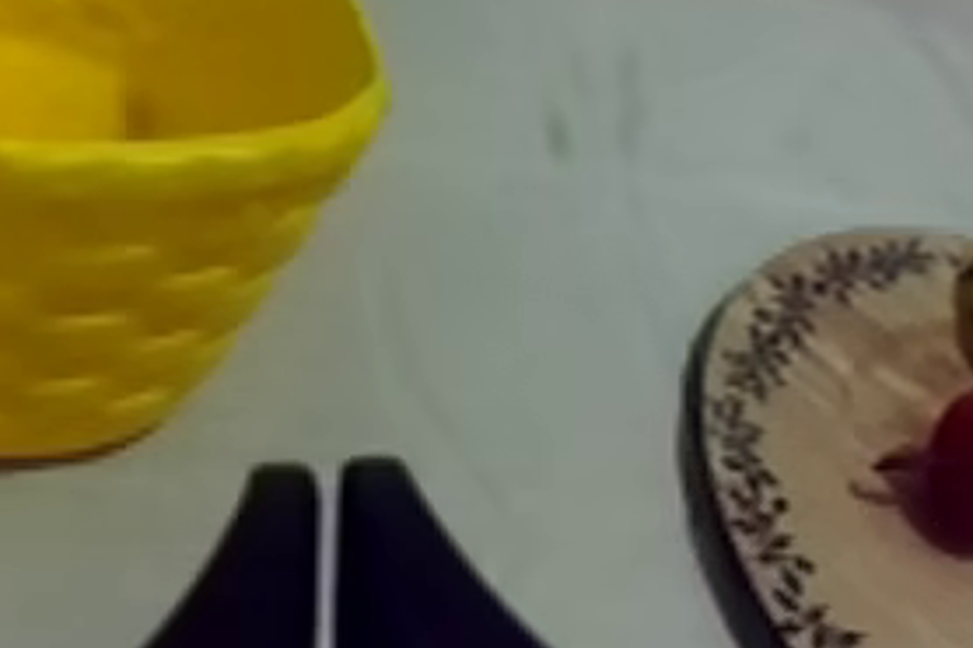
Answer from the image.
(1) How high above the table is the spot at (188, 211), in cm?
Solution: 9.8 cm
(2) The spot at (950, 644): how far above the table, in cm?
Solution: 0.0 cm
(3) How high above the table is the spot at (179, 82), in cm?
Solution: 1.8 cm
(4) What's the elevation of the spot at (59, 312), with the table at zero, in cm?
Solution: 6.6 cm
